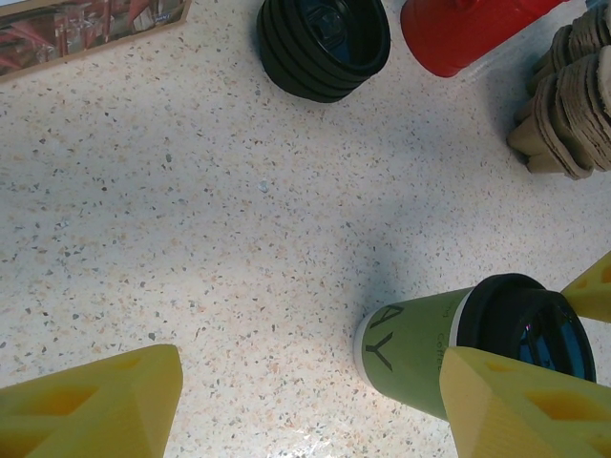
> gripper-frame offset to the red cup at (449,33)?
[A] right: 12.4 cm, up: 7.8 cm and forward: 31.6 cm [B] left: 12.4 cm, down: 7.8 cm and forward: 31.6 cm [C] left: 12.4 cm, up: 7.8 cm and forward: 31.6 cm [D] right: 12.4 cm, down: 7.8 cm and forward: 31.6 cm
A
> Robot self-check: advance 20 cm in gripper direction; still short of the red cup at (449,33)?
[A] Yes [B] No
A
